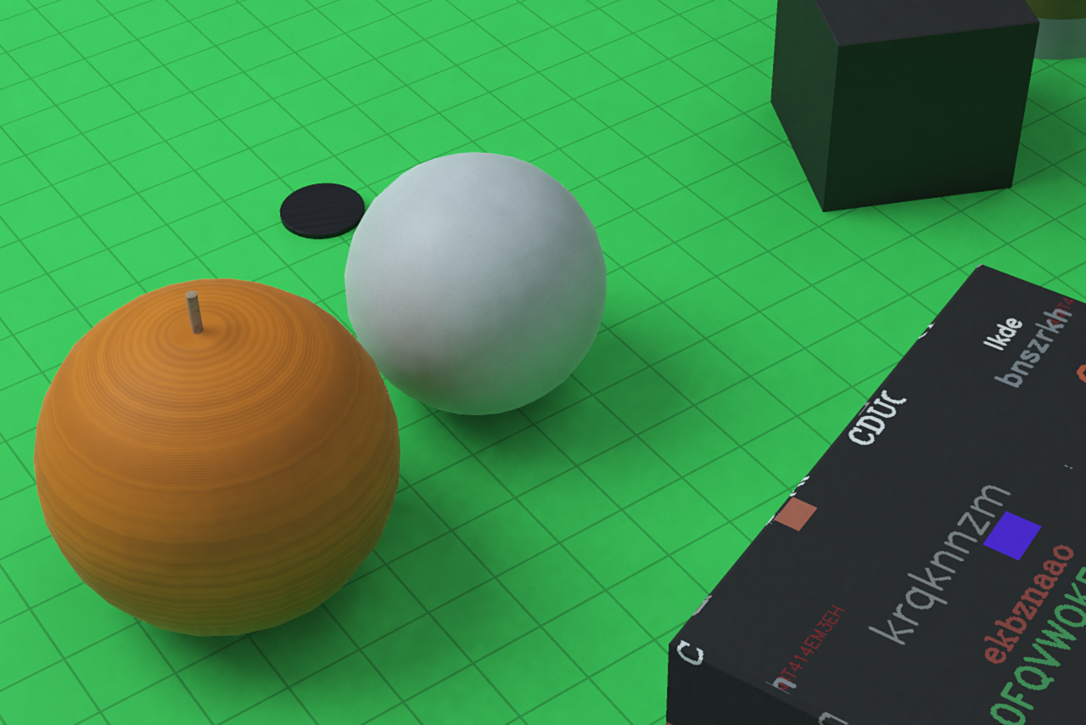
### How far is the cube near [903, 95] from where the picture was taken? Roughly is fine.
It's roughly 561 mm from the lens.

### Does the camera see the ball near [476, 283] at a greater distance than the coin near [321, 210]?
Nope

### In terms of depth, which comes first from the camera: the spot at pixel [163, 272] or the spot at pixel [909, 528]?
The spot at pixel [909, 528] is in front.

